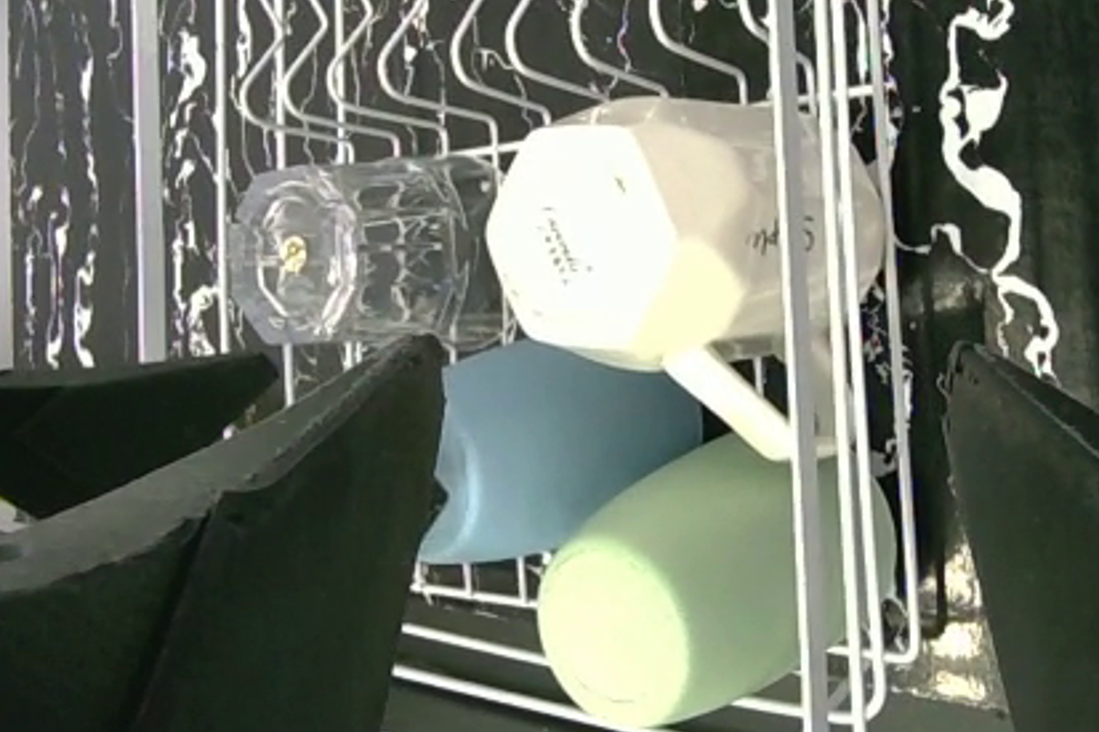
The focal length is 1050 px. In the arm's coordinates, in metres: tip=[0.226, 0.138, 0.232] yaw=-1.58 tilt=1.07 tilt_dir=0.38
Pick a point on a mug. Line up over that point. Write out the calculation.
Mug: pixel (669, 597)
Where the gripper would land: (1096, 334)
Gap right in the image ≈ -0.077 m
Gap up in the image ≈ -0.065 m
Image right, in the arm's axes = (cos(yaw), sin(yaw)) = (cos(-1.58), sin(-1.58)) = (-0.009, -1.000)
Image up, in the arm's axes = (-sin(yaw), cos(yaw)) = (1.000, -0.009)
Move = gap right × image right + gap up × image up = -0.077 × (-0.009, -1.000) + (-0.065) × (1.000, -0.009) = (-0.064, 0.078) m
Target = tip + move = (0.226, 0.138) + (-0.064, 0.078) = (0.162, 0.216) m
Length of the move = √((-0.064)² + 0.078²) = 0.101 m
Lined up already (within 0.02 m)? 0.101 ≥ 0.02, so no
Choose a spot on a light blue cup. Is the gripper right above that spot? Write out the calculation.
Light blue cup: pixel (549, 435)
Where the gripper would land: (1096, 334)
Gap right in the image ≈ -0.143 m
Gap up in the image ≈ -0.029 m
Image right, in the arm's axes = (cos(yaw), sin(yaw)) = (cos(-1.58), sin(-1.58)) = (-0.009, -1.000)
Image up, in the arm's axes = (-sin(yaw), cos(yaw)) = (1.000, -0.009)
Move = gap right × image right + gap up × image up = -0.143 × (-0.009, -1.000) + (-0.029) × (1.000, -0.009) = (-0.028, 0.143) m
Target = tip + move = (0.226, 0.138) + (-0.028, 0.143) = (0.198, 0.281) m
Length of the move = √((-0.028)² + 0.143²) = 0.146 m
Lined up (within 0.02 m)? 0.146 ≥ 0.02, so no
